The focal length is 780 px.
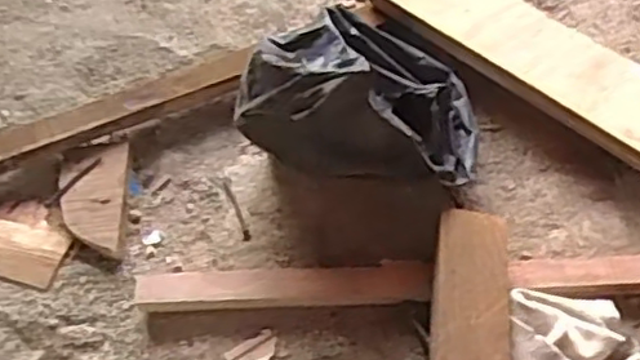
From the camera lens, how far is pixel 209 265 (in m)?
0.63

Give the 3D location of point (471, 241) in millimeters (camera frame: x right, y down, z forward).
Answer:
(111, 45, 567)

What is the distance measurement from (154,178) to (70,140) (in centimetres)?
7.9

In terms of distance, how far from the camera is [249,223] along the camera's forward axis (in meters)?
0.65

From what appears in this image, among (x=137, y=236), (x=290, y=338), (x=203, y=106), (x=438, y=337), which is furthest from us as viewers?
(x=203, y=106)

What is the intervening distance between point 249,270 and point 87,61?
29.7 cm

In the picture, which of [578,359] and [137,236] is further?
[137,236]

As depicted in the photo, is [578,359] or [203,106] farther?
[203,106]

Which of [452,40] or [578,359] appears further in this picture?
[452,40]

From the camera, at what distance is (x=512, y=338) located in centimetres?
53.8

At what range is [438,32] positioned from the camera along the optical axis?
2.339ft

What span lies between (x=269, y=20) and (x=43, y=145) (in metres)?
0.25

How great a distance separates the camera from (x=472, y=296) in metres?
0.55

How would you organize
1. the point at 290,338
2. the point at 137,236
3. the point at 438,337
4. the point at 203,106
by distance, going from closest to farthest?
1. the point at 438,337
2. the point at 290,338
3. the point at 137,236
4. the point at 203,106

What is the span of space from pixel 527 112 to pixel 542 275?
161mm

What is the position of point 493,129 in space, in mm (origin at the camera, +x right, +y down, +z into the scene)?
(158, -46, 700)

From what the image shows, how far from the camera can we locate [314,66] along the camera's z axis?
61.7 centimetres

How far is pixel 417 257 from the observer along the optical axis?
0.62 m

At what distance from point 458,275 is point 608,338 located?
11.1cm

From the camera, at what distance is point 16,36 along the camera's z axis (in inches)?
30.87

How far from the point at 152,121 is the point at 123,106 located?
31 millimetres

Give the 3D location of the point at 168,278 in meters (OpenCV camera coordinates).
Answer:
(-0.116, 0.075, 0.604)

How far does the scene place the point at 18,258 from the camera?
64.1 cm
